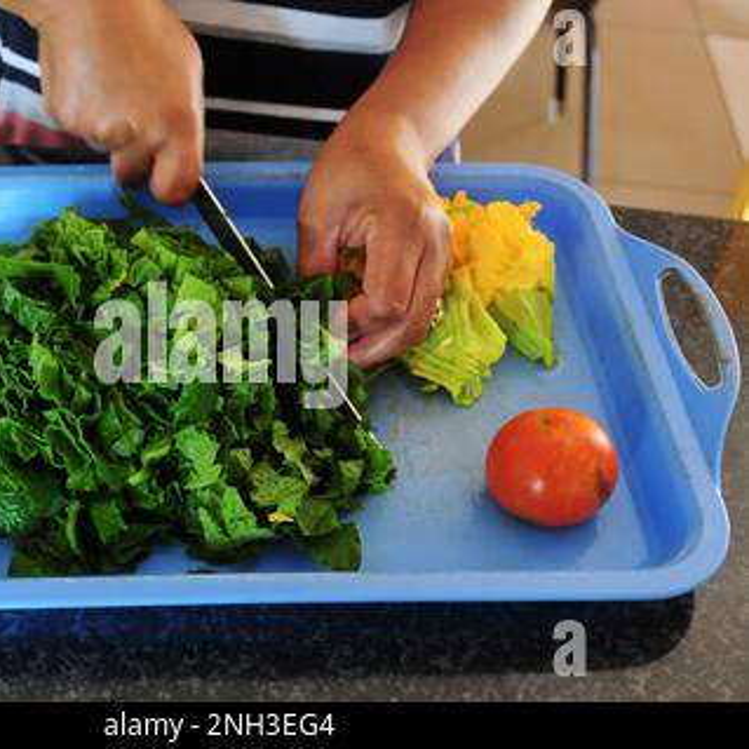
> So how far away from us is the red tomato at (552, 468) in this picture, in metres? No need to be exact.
0.82 metres
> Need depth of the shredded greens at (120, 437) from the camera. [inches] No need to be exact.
32 inches
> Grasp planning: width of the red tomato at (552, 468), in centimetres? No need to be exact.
6 centimetres
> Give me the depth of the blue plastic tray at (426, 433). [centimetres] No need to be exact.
89 centimetres
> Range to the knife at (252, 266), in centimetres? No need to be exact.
92 centimetres
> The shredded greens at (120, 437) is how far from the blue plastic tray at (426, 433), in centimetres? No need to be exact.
17 centimetres
